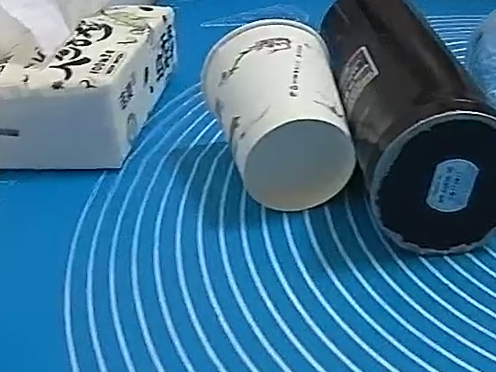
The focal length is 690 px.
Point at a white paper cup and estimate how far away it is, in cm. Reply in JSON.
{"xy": [268, 81], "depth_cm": 30.0}
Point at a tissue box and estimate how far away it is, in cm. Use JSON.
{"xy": [73, 106], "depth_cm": 33.0}
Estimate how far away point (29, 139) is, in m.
0.342
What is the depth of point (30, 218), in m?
0.323
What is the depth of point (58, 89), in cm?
32.5
